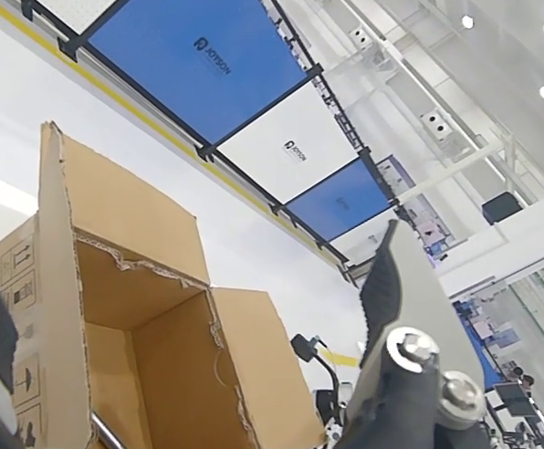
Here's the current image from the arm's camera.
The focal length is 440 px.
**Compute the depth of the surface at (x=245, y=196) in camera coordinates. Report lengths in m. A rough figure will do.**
3.96

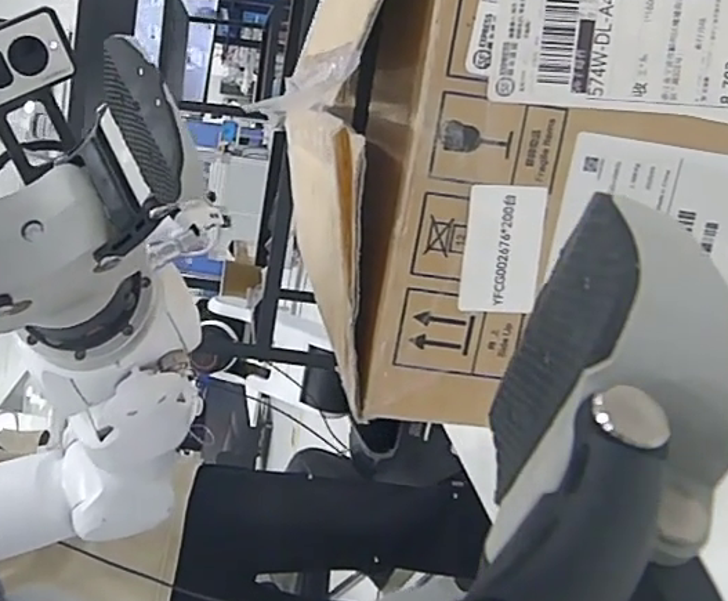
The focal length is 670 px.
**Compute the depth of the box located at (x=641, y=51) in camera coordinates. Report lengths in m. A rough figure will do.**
0.25

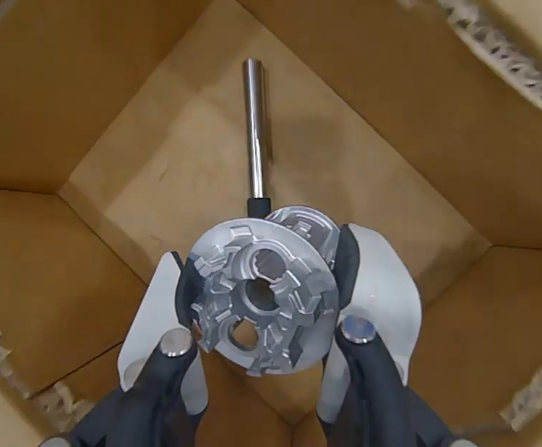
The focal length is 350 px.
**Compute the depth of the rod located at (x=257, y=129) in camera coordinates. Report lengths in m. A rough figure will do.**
0.27

